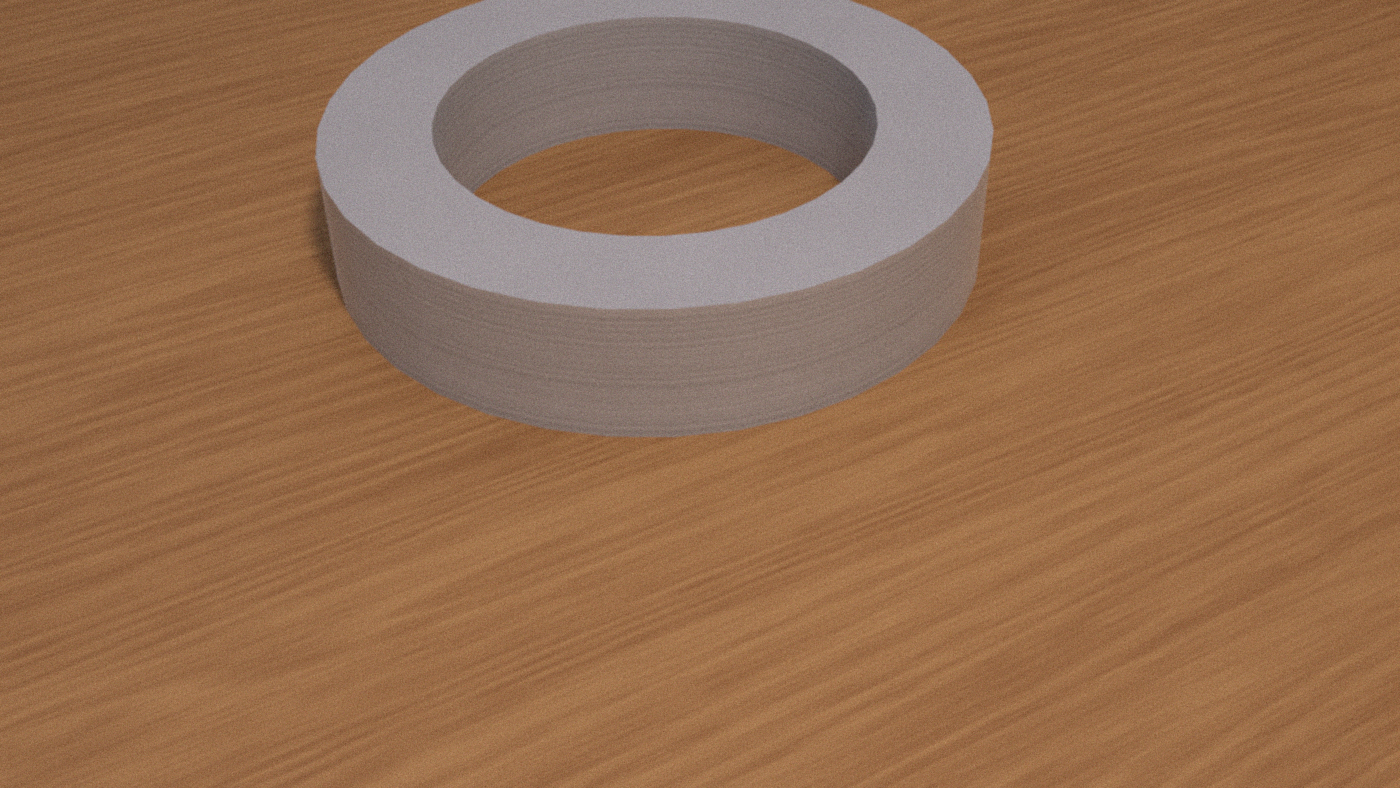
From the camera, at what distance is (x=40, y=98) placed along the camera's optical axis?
337 mm

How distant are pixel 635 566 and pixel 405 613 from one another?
32 mm

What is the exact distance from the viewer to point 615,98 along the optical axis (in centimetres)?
31.8

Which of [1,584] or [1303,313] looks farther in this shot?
[1303,313]

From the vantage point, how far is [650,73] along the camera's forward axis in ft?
1.037

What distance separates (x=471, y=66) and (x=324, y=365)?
6.5cm

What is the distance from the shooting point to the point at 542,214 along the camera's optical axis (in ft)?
0.983

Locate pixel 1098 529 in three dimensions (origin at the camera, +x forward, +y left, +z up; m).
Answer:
(0.232, -0.057, -0.019)

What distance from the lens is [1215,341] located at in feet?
0.875

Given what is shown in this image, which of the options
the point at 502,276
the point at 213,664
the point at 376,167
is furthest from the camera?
the point at 376,167

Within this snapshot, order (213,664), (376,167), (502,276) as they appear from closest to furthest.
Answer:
(213,664) → (502,276) → (376,167)

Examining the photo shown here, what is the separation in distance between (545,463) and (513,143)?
8.9 cm

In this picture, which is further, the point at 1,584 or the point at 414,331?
the point at 414,331

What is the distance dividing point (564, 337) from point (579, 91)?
91 mm

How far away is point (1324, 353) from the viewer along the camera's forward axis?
0.865 ft

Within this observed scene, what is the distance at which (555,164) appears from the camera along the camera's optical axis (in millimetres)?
313

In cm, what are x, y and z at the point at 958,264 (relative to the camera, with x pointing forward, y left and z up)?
(26.4, -4.2, 2.1)

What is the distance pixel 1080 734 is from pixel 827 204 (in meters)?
0.093

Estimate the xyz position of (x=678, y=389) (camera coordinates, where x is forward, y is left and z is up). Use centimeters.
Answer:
(24.4, 0.3, 0.1)

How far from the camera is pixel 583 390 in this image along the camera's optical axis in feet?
0.803

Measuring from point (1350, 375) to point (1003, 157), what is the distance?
82 mm

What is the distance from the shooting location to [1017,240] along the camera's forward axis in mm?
291
